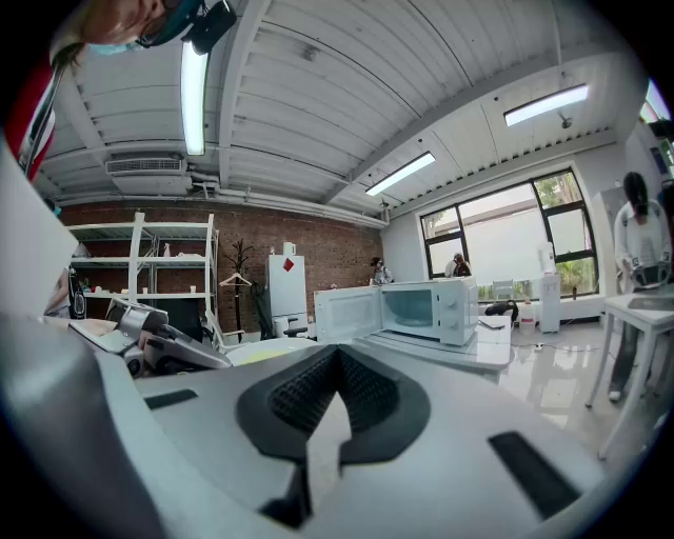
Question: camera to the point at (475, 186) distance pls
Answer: 218.3 centimetres

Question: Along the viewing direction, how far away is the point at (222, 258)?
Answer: 206.2 centimetres

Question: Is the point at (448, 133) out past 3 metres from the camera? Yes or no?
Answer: no

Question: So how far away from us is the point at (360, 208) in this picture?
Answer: 357.4 centimetres

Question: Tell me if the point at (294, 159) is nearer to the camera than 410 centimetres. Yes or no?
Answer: yes

